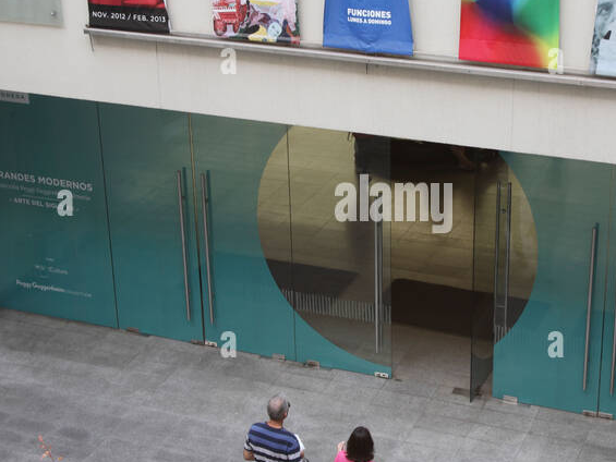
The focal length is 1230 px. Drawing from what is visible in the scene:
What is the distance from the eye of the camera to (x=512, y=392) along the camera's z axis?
465 inches

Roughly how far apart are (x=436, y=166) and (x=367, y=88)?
197 centimetres

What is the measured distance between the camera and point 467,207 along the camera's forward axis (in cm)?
1175

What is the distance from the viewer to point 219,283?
42.5 ft

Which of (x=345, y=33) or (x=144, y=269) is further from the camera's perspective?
(x=144, y=269)

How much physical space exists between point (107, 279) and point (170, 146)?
71.5 inches

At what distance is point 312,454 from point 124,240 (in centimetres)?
354

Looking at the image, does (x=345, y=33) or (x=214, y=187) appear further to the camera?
(x=214, y=187)

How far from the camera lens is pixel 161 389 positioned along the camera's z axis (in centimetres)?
1243

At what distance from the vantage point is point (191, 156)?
12623 millimetres

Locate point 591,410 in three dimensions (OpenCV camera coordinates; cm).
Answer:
(270, 171, 1152)

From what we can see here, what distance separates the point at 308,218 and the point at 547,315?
257 cm

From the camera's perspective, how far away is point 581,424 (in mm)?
11437

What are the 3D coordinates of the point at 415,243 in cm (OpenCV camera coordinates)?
(107, 12, 1208)

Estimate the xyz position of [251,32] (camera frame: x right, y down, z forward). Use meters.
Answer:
(-0.47, -1.67, 10.39)

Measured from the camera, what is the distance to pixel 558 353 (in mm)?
11489

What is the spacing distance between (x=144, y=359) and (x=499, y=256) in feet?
13.2

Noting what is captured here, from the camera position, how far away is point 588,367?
37.3 ft

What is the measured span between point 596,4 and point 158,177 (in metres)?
5.40

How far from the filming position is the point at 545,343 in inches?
453

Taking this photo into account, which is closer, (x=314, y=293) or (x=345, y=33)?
(x=345, y=33)
